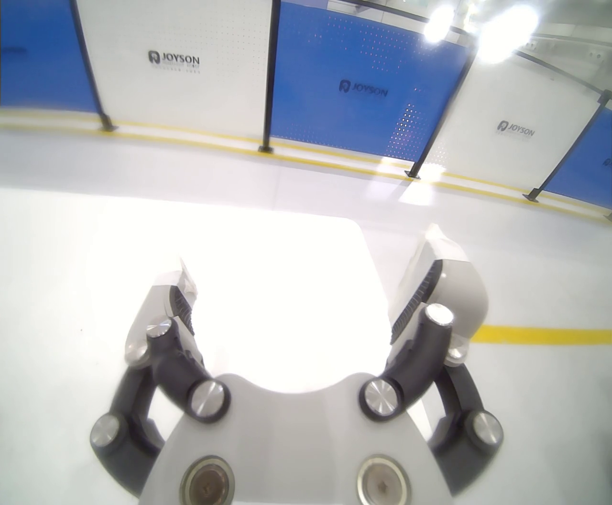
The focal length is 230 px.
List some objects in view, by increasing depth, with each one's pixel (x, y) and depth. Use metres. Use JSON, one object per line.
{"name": "black metal post", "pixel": [274, 17], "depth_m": 1.520}
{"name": "white partition panel", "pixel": [200, 65], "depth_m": 1.756}
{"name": "blue partition panel", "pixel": [348, 82], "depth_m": 1.776}
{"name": "white partition panel", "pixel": [510, 122], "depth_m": 1.958}
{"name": "black metal post", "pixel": [107, 125], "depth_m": 2.089}
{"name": "black metal post", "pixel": [413, 171], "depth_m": 2.252}

